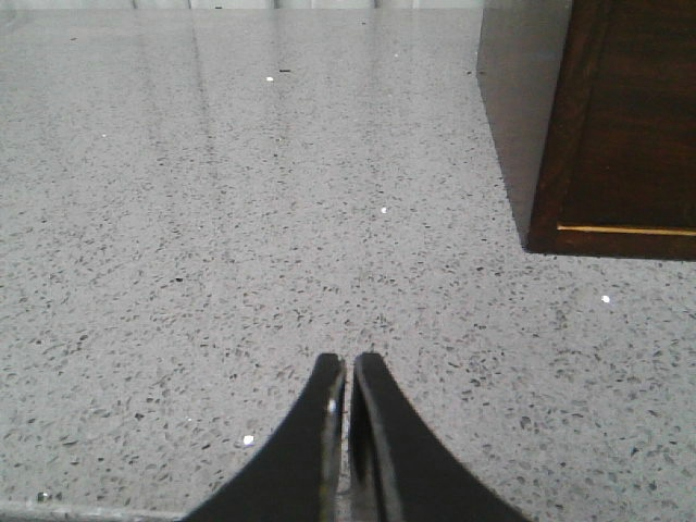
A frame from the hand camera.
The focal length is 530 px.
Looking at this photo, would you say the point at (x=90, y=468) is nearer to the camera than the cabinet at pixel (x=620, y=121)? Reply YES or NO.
YES

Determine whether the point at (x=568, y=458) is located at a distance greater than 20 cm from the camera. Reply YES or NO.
NO

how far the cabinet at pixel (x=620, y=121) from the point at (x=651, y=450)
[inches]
4.3 in

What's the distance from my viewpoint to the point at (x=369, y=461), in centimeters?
8.5 cm

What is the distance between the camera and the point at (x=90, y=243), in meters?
0.237 m

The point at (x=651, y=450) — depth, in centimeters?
14.5 cm

